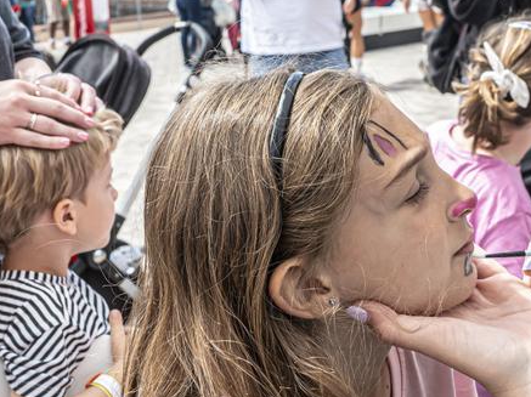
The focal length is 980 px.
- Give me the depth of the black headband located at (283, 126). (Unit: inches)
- The camera is 31.3 inches from the black headband located at (283, 126).
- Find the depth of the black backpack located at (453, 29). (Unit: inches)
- 78.8 inches from the camera.
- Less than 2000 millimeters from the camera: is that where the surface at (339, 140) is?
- yes
